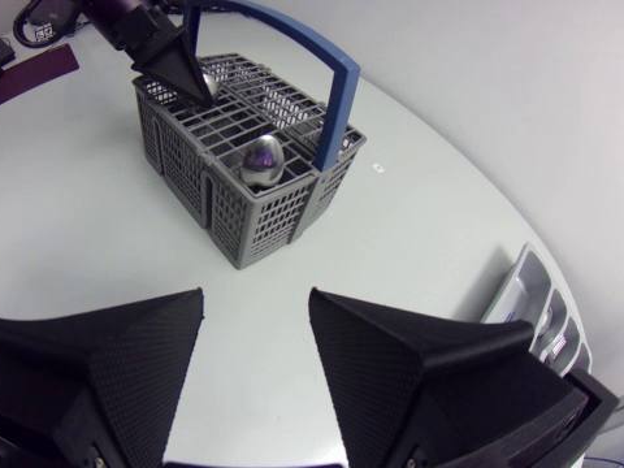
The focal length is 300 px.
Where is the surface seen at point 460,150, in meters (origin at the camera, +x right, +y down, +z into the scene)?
(0.349, -0.183, 0.600)

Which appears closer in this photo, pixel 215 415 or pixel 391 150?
pixel 215 415

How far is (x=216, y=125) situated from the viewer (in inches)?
9.47

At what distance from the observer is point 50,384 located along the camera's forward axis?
3.1 centimetres

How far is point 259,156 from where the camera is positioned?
7.70 inches

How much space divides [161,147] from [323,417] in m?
0.32

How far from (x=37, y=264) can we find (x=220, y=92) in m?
0.28

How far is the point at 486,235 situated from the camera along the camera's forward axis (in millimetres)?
453

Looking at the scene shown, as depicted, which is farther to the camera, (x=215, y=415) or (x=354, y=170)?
(x=354, y=170)

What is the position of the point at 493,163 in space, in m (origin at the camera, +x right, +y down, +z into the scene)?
(0.411, -0.147, 0.557)

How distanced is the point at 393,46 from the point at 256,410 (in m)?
0.72

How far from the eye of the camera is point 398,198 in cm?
43.0

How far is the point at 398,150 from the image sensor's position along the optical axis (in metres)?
0.51

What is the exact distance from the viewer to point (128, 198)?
299mm

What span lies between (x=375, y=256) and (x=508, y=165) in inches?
17.11

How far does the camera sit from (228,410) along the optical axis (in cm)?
21.8

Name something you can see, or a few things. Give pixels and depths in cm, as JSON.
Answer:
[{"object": "spoon", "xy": [264, 161], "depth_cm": 19.7}]

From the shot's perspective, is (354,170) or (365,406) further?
(354,170)
